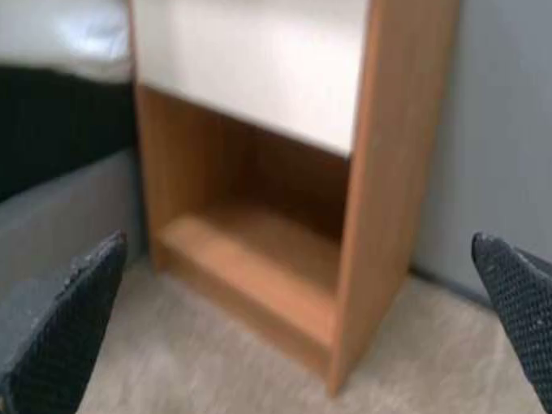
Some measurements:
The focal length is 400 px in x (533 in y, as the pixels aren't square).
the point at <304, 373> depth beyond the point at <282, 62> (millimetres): 136
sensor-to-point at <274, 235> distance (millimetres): 732
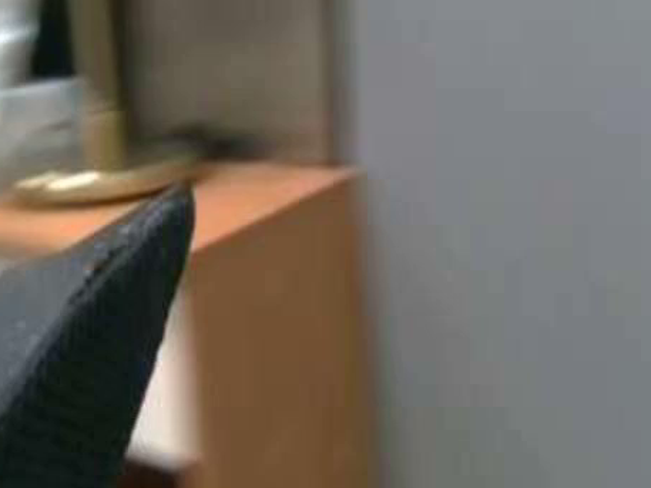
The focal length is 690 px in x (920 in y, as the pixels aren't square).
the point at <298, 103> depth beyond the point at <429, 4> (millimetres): 127
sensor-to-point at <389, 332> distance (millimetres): 924
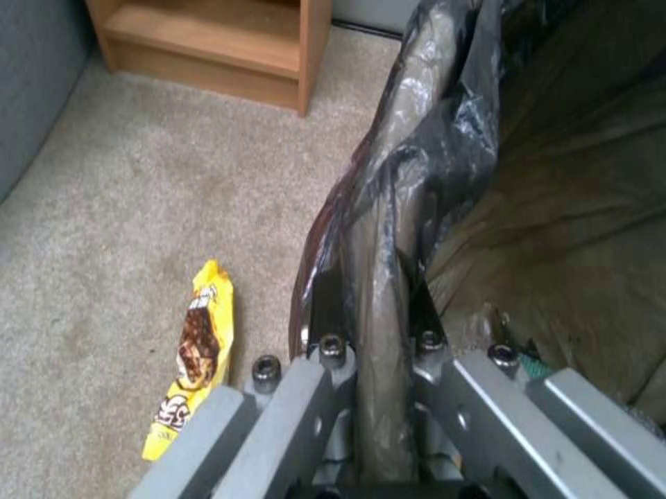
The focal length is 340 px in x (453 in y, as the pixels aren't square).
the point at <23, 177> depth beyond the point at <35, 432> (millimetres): 146
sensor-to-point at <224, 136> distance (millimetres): 603
